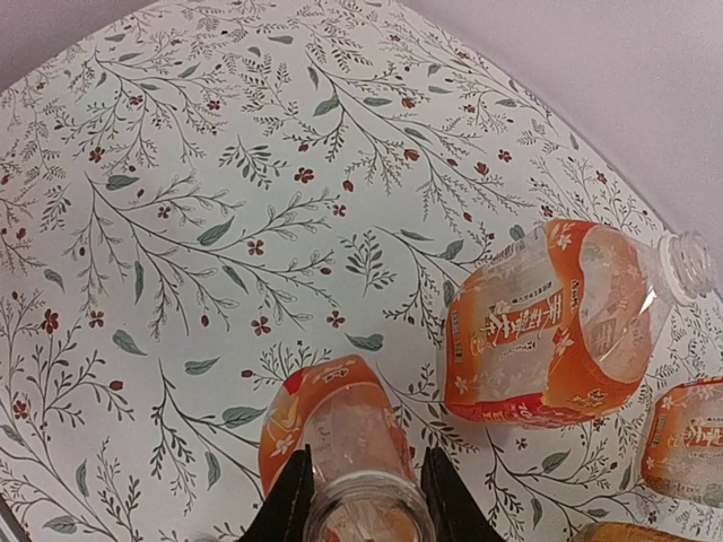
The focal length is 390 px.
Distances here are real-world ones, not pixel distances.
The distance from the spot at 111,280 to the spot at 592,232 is 32 centimetres.
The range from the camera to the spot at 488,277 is 26 centimetres.
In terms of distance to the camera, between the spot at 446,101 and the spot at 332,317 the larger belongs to the spot at 446,101.
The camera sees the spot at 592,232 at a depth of 16 centimetres.
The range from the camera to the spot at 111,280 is 26 centimetres.
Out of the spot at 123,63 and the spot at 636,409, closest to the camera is the spot at 636,409.
